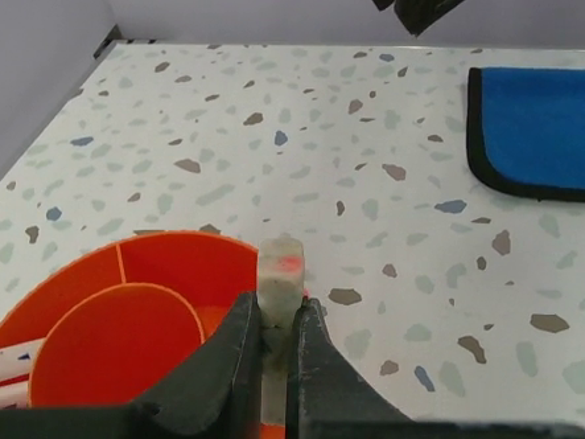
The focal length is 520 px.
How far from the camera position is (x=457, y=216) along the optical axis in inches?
13.80

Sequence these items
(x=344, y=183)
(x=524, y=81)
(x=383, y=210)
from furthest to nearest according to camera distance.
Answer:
(x=524, y=81) → (x=344, y=183) → (x=383, y=210)

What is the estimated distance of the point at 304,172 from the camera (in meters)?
0.402

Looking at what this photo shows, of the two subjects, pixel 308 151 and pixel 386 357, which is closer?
pixel 386 357

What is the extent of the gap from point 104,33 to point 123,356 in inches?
20.69

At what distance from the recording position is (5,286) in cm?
36.8

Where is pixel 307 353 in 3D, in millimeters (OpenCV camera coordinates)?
(3, 26, 99)

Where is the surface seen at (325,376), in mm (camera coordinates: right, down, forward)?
(6, 27, 89)

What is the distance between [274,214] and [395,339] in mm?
131

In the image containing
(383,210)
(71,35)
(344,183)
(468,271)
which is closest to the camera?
(468,271)

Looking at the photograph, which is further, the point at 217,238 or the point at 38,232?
the point at 38,232

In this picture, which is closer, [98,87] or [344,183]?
[344,183]

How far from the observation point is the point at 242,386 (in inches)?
3.64

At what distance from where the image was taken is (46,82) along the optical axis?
1.780ft

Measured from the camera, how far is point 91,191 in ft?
1.393

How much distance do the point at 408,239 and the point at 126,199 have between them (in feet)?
0.729

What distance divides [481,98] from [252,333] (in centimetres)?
36.0

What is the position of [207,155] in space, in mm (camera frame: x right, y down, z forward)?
(-70, -53, 433)

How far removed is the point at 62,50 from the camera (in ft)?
1.846

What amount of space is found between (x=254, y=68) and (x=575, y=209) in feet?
1.052

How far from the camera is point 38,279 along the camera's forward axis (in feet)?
1.206

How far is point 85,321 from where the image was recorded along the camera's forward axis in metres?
0.197

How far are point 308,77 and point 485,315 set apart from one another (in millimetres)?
287
